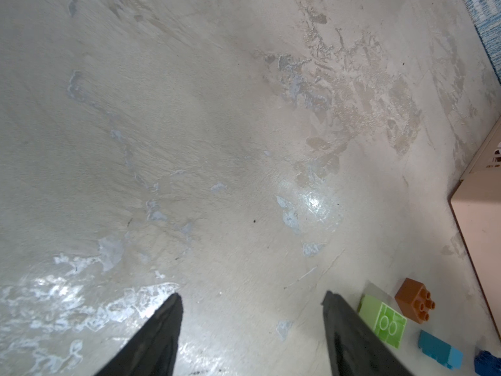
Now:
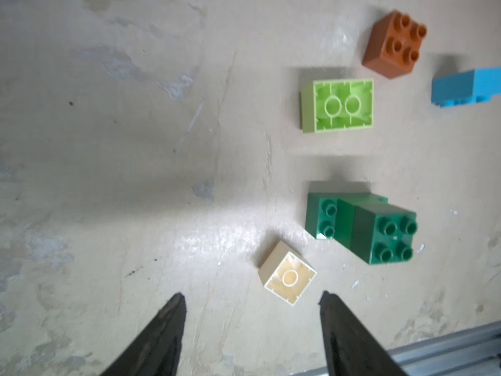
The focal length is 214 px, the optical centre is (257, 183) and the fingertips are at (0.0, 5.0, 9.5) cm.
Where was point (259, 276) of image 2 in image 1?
out of view
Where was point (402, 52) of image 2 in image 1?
[421, 311]
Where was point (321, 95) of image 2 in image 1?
[379, 310]
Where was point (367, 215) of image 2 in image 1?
out of view
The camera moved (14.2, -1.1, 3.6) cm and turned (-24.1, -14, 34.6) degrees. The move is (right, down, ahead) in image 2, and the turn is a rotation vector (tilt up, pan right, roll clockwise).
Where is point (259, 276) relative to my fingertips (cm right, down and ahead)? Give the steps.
Match in image 1: out of view, so can't triangulate
Depth by eye ≈ 16.7 cm
Right of the camera ≈ 0.2 cm
Down from the camera ≈ 6.8 cm
From the fingertips = (right, down, depth) - fingertips = (0.2, 6.8, 16.7) - (0.0, 5.0, 9.5) = (0.2, 1.8, 7.2) cm
Between the fingers? no
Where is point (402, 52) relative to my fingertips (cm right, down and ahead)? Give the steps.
Match in image 1: (421, 311)
Lens distortion: small
Corrected for the turn = (421, 311) rotated by (24.1, 14, -34.6) degrees = (538, 81)
Shift in x = 538 - 402 = 136 px
Pixels from centre = 538 - 257 = 281 px
Depth = (focal length * move right - pixels from centre * move ahead) / shift = (214 * 14.2 - 281 * 3.6) / 136 = (3038.8 - 1011.6) / 136 = 2027.2 / 136 = 14.9 cm
Right of the camera ≈ 10.2 cm
Down from the camera ≈ -8.6 cm
From the fingertips = (right, down, depth) - fingertips = (10.2, -8.6, 14.9) - (0.0, 5.0, 9.5) = (10.2, -13.6, 5.4) cm
Between the fingers? no
